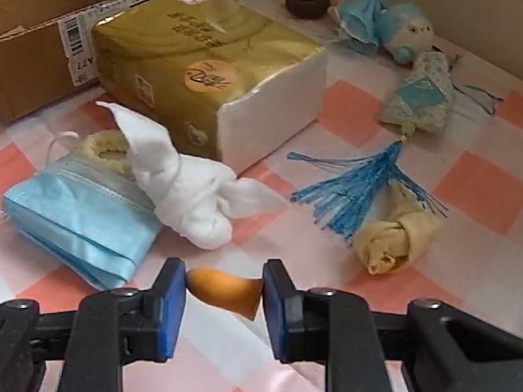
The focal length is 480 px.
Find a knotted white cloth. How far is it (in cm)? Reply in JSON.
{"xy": [195, 190], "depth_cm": 23.3}
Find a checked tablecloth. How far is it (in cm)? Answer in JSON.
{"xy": [507, 136], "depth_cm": 31.4}
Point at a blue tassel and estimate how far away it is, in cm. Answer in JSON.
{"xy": [352, 190], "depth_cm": 28.3}
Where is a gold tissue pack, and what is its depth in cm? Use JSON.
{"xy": [204, 59], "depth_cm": 27.6}
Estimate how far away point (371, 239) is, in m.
0.229
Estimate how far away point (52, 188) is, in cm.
24.2
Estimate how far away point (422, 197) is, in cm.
27.3
